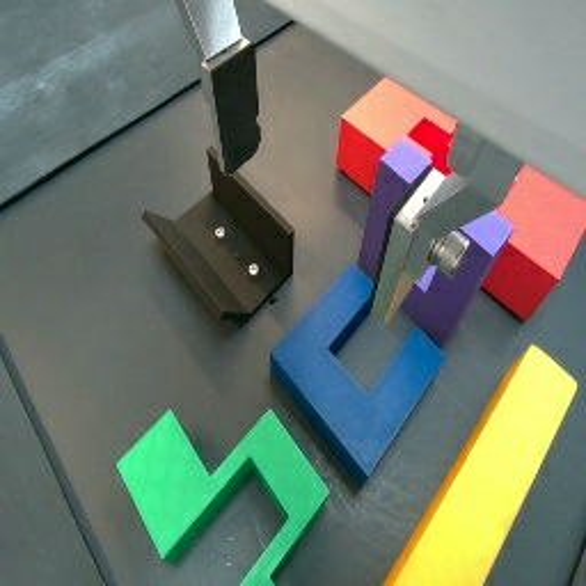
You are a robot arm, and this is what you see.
How much distance separates the camera from pixel (312, 452)? Use m. Round it. Answer in a sentence.
Seen from the camera, pixel (312, 452) lies at a depth of 0.28 m.
If I'm looking through this camera, how far away is pixel (147, 385)? Use m. Round it. Answer in a sentence.
The picture puts pixel (147, 385) at a depth of 0.30 m.
In terms of distance to the camera, which is greater: pixel (291, 539) or pixel (220, 424)? Answer in a sentence.
Checking pixel (291, 539) against pixel (220, 424), the farther from the camera turns out to be pixel (220, 424).
Determine whether pixel (85, 456) is positioned at a distance of less than 0.4 m from the camera. Return a boolean.
true
Can you tell how far pixel (62, 479) is from the camera? Use m. Round it. Answer in a sentence.
The estimated depth of pixel (62, 479) from the camera is 0.27 m.
Depth reading at pixel (271, 117)? Use m. Round it. Answer in a sentence.
Along the camera's viewing axis, pixel (271, 117) is 0.46 m out.
What is the direct line distance between pixel (220, 424) and pixel (62, 479)? Use m. Round it. Answer in a sentence.
In the real scene, pixel (220, 424) and pixel (62, 479) are separated by 0.12 m, point to point.
